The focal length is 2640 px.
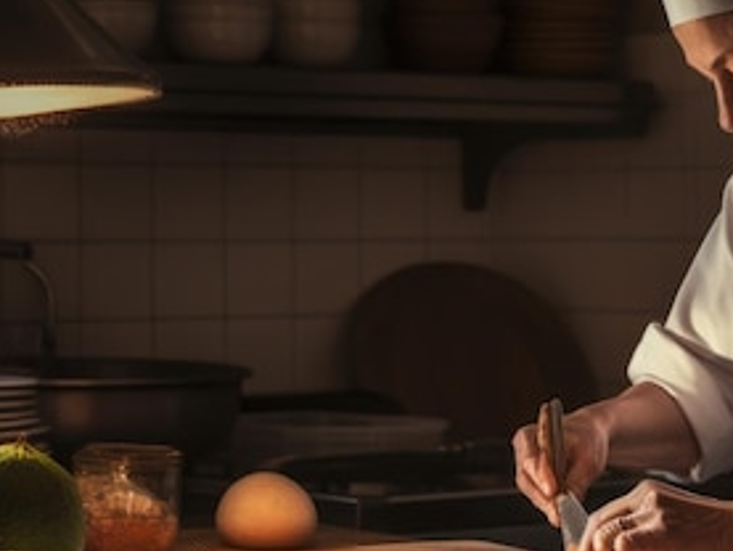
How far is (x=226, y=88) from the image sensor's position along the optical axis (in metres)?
5.00

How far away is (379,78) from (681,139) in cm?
73

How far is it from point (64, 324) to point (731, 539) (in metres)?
2.51

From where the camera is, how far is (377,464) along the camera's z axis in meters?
4.30

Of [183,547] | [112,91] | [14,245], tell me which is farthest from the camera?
[14,245]

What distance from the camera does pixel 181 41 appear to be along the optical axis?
5060mm

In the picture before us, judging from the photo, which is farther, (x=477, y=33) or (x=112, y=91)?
(x=477, y=33)

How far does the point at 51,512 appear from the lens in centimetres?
278

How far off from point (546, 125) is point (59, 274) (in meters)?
1.12

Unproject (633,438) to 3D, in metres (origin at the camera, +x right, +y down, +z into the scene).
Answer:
(0.36, 0.22, 3.51)

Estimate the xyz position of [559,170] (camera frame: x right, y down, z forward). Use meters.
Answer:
(0.43, -0.23, 5.81)

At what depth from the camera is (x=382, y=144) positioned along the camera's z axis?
5.76 m

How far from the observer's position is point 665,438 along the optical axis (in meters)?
3.55

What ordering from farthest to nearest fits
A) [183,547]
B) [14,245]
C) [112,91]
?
[14,245] → [183,547] → [112,91]

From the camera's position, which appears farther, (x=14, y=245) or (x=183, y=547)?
(x=14, y=245)

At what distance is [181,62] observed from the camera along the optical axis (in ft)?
16.5

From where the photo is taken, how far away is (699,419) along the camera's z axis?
3571mm

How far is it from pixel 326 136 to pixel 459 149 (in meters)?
0.36

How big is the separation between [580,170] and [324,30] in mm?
834

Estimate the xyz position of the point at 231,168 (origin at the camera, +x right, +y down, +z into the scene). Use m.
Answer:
(-0.28, -0.22, 5.51)

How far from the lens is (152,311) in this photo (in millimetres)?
5368

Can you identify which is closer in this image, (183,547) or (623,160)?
(183,547)

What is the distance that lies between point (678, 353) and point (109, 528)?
0.86 meters
